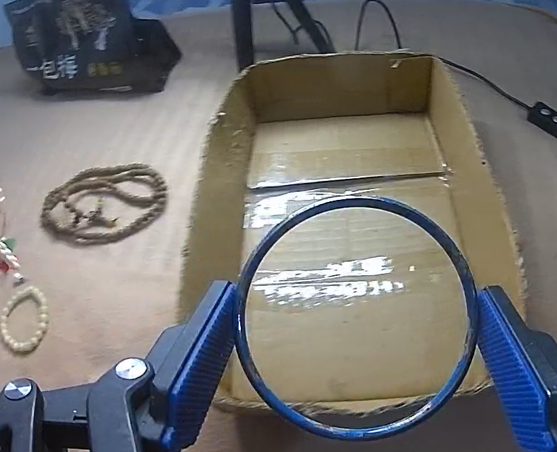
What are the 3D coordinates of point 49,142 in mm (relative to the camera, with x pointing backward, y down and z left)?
(-440, -89, 278)

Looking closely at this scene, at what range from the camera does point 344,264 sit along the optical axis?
278mm

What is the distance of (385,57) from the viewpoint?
31.3 centimetres

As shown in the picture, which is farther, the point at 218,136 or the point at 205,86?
the point at 205,86

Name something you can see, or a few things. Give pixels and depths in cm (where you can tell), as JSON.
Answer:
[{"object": "blue bangle", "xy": [241, 304]}, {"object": "box", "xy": [214, 196], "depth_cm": 28.0}, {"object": "brown bead necklace", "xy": [106, 206]}]

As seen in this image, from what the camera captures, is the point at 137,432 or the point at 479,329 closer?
the point at 137,432

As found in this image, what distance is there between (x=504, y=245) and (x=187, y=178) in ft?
0.860

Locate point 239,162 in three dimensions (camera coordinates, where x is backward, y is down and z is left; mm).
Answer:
(-328, -50, 31)

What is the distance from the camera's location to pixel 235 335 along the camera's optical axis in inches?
4.67

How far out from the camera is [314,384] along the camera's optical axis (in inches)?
9.35

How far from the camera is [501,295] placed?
10.2 centimetres

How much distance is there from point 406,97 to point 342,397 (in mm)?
251

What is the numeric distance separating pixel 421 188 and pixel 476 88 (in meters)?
0.149

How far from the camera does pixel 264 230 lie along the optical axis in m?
0.308

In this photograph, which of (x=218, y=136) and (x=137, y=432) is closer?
(x=137, y=432)

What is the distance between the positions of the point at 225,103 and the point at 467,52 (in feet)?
0.916

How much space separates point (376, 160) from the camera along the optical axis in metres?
0.323

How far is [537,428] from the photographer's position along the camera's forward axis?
63 millimetres
